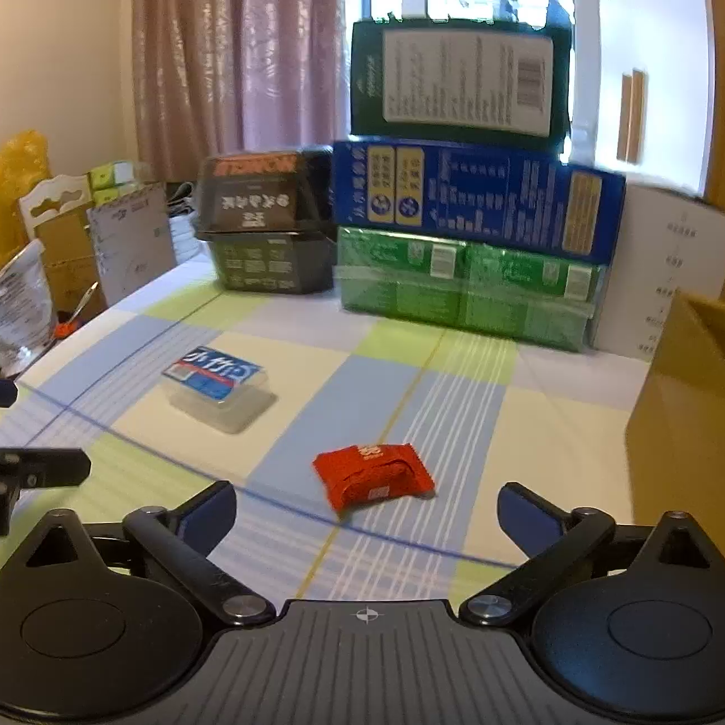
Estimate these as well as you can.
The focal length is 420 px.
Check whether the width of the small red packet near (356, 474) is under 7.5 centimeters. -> Yes.
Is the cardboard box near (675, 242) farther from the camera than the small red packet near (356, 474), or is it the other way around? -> The cardboard box.
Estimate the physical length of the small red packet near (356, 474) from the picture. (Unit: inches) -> 2.4 inches.
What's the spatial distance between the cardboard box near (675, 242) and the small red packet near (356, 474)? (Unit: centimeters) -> 35.0 centimeters.
